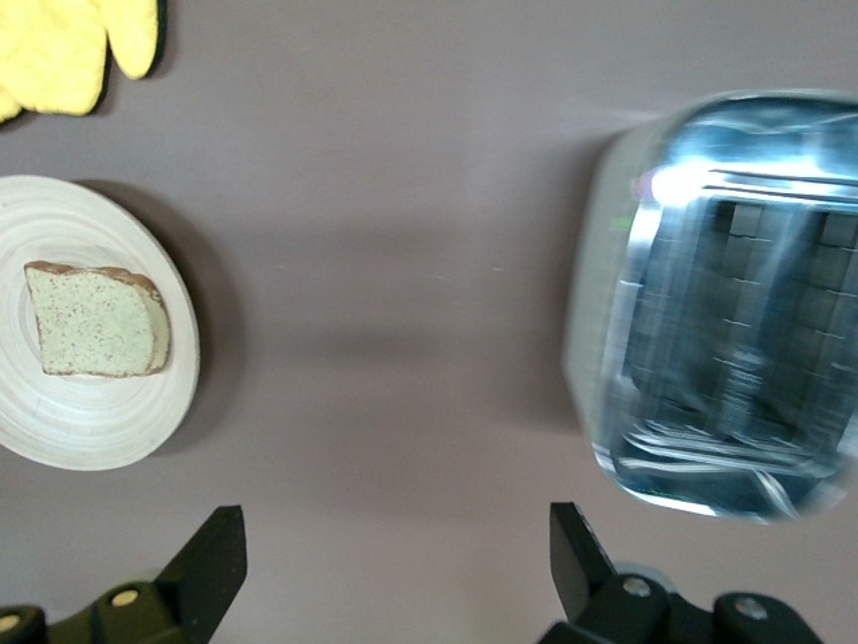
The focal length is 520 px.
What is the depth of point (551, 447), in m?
0.518
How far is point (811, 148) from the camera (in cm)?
26.1
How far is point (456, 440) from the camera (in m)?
0.529
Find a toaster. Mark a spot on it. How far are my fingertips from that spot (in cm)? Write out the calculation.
Where the fingertips would meet: pixel (398, 513), depth ≈ 16.4 cm
Toaster: pixel (724, 309), depth ≈ 31.3 cm
Ahead = object depth - fingertip depth = 31.3 - 16.4 = 14.9 cm
Right of the fingertips ≈ 18.8 cm
Down from the fingertips ≈ -6.9 cm
Distance = sqrt(ahead^2 + right^2 + down^2) = sqrt(14.9^2 + 18.8^2 + (-6.9)^2) = 25.0 cm
